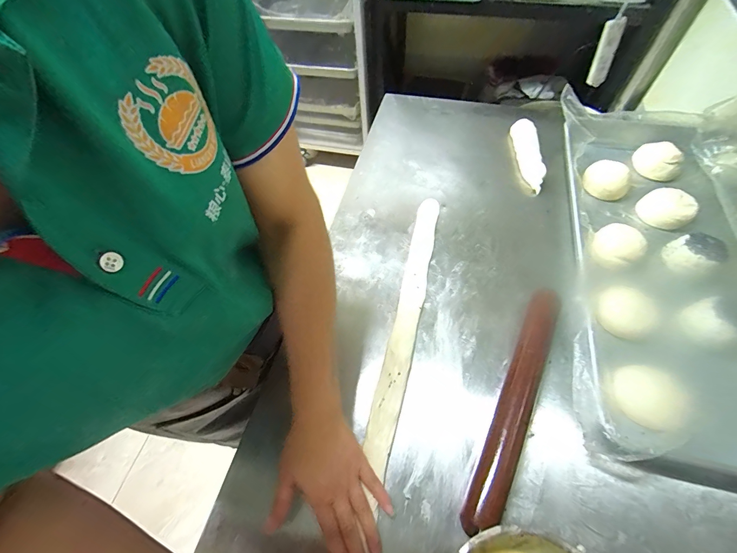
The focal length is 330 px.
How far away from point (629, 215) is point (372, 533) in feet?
2.022

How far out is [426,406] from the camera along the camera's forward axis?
440mm

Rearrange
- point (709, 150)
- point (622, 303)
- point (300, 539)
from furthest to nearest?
point (709, 150), point (622, 303), point (300, 539)

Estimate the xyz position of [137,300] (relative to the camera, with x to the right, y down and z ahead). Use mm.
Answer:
(-132, 13, 188)

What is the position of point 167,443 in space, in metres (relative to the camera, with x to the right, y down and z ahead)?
(-0.716, 0.596, 1.173)

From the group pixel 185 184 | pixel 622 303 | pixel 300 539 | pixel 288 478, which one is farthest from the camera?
pixel 622 303

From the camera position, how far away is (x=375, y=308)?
50.4 cm

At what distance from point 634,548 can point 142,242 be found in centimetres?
53.4

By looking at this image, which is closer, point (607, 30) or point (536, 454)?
point (536, 454)

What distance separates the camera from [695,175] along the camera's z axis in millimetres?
578

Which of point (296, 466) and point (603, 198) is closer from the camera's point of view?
point (296, 466)

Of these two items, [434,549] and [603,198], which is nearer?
[434,549]

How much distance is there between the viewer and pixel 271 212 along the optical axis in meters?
0.297

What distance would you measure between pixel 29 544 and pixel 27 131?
12.19 inches

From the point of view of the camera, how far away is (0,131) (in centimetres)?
12.3

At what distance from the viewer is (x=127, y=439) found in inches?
44.87

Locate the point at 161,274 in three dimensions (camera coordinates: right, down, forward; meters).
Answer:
(-0.121, -0.001, 0.192)

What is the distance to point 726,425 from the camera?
0.394 metres

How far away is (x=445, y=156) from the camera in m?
0.696

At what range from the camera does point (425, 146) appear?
72.6 cm

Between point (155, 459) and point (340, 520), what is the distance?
108.9 centimetres

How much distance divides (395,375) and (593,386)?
0.763 ft

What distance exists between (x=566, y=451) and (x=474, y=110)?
68.1 centimetres
